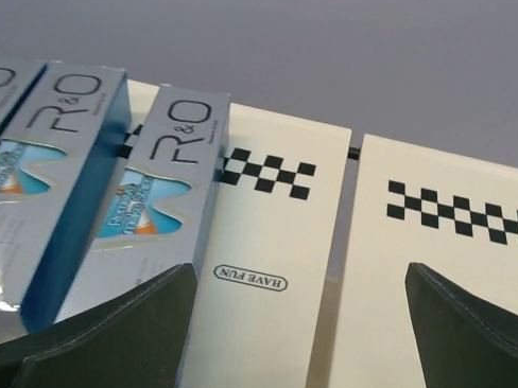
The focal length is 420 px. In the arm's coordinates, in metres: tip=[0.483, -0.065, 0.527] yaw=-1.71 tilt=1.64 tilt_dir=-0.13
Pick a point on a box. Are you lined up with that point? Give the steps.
Box: at (38, 191)
Spot straight below the gripper: (276, 362)
Gap right in the image ~ -0.122 m
Gap up in the image ~ 0.058 m
Image right, in the arm's axes = (cos(yaw), sin(yaw)) = (cos(-1.71), sin(-1.71)) = (-0.139, -0.990)
Image up, in the arm's axes = (-sin(yaw), cos(yaw)) = (0.990, -0.139)
Move = gap right * image right + gap up * image up = -0.122 * (-0.139, -0.990) + 0.058 * (0.990, -0.139) = (0.074, 0.113) m
New position = tip + move = (0.483, -0.065) + (0.074, 0.113) = (0.557, 0.048) m
Length of the move = sqrt(0.074**2 + 0.113**2) = 0.135 m
Lined up (within 0.02 m)? 0.135 >= 0.02, so no
